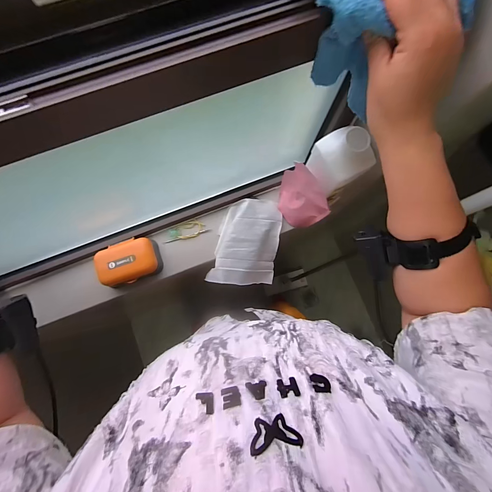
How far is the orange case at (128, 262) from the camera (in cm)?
56.5
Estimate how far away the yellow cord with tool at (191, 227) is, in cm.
59.8
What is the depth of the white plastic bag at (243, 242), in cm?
60.2
